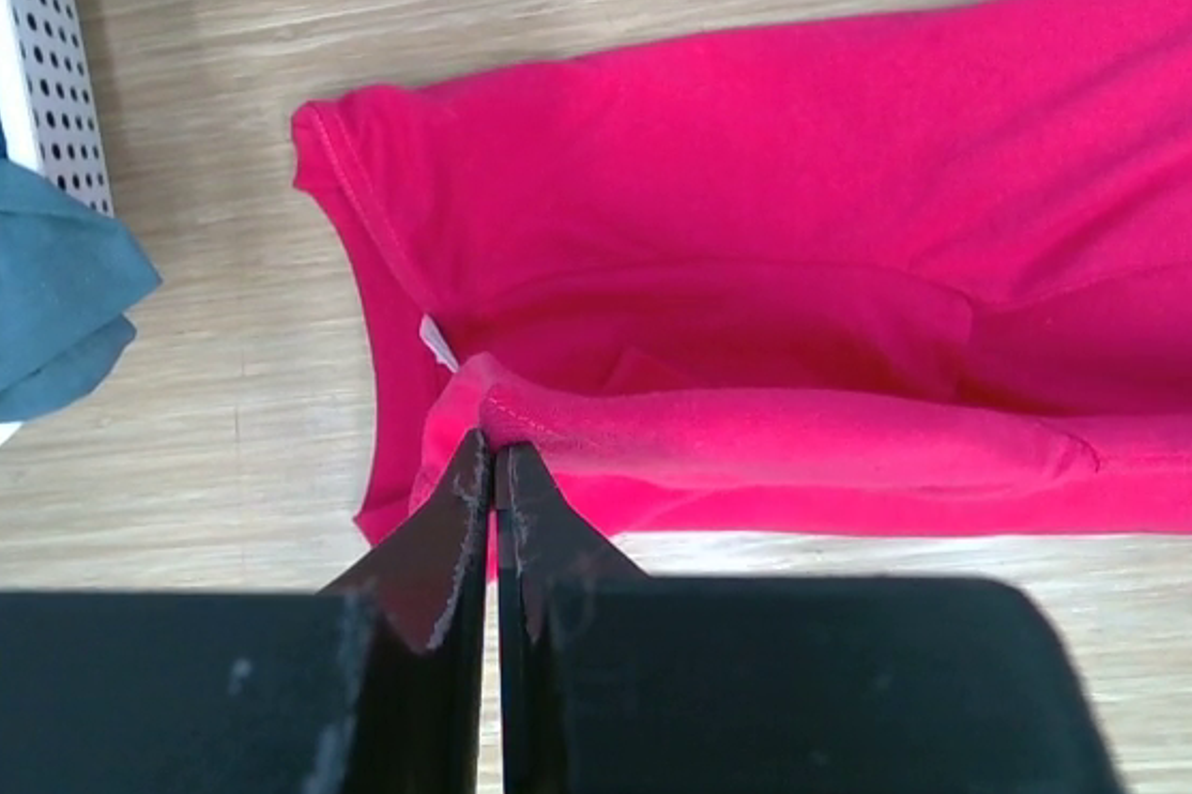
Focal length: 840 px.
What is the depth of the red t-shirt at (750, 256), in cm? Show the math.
Actual size ≈ 19.8 cm
Edge pixels: (746, 28), (755, 527)
Size in pixels = √((755 − 746)² + (527 − 28)²) = 499 px
Depth = focal length × actual size ÷ size in pixels = 840 × 19.8 ÷ 499 = 33.3 cm
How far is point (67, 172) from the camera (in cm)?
31.1
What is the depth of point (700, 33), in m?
0.33
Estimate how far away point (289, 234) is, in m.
0.36
